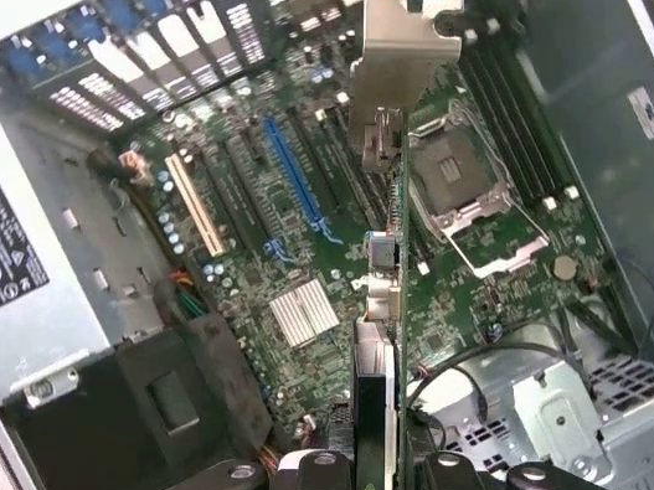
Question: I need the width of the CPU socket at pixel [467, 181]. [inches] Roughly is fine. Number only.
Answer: 3

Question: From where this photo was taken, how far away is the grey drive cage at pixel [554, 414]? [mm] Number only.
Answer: 324

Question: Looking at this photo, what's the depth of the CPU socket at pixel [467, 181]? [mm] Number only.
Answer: 398

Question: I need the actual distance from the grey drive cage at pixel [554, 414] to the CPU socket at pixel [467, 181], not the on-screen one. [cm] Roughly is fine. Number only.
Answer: 19

